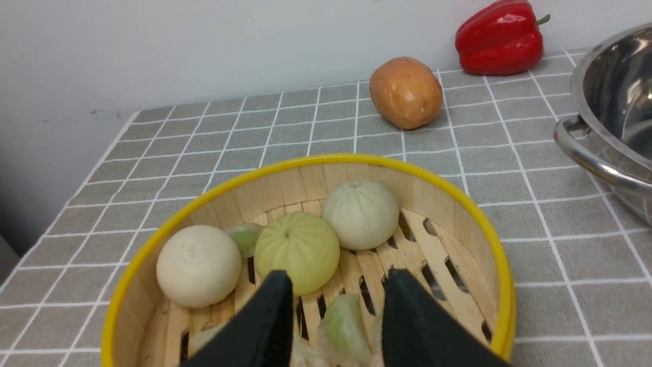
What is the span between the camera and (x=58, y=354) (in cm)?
27.4

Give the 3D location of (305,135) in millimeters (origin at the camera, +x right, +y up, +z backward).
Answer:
(-21, 49, -421)

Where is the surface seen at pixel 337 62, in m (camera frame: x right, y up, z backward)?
(0.010, 0.131, -0.479)

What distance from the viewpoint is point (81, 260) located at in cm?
33.5

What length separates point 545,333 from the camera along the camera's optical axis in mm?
240

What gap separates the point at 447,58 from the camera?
47.5 cm

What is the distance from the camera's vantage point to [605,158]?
0.263 metres

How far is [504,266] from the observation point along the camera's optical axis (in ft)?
0.746

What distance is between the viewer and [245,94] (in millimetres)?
502

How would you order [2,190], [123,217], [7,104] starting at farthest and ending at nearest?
[2,190]
[7,104]
[123,217]

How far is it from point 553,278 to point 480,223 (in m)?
0.056

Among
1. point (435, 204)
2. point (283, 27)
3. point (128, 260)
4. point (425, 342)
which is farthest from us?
point (283, 27)

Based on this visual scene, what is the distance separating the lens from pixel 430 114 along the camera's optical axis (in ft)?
1.248

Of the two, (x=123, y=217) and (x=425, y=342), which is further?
(x=123, y=217)

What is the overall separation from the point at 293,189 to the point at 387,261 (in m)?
0.090

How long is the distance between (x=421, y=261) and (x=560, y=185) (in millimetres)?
119

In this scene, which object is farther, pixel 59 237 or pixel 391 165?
pixel 59 237

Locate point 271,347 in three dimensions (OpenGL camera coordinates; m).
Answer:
(-0.010, -0.028, -0.083)

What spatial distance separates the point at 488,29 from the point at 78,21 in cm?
39.3

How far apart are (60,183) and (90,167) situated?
50 millimetres

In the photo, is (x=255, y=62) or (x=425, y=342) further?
(x=255, y=62)

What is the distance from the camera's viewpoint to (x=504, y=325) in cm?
20.3

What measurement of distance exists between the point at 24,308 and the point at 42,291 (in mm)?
15
